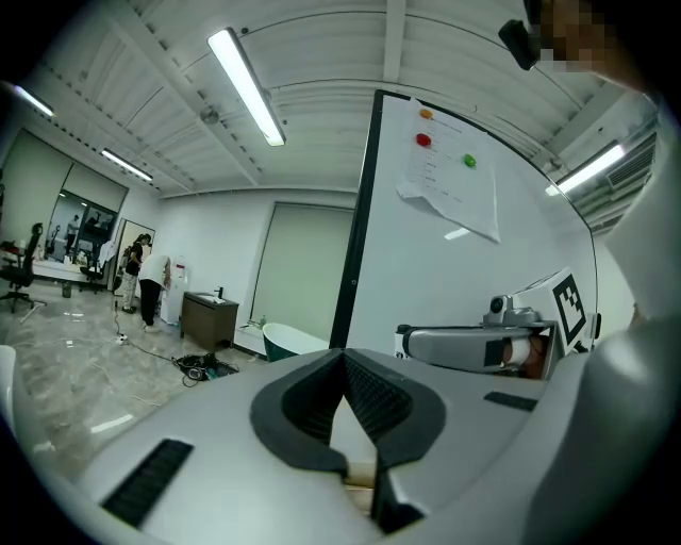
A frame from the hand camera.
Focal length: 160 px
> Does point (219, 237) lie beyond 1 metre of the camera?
Yes
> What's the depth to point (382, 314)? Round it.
0.2 metres.
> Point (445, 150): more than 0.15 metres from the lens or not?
Yes
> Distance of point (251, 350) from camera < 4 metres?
Yes
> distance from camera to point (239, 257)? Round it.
2.5 metres or so.
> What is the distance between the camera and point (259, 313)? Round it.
Point (259, 313) sits about 2.4 metres away.
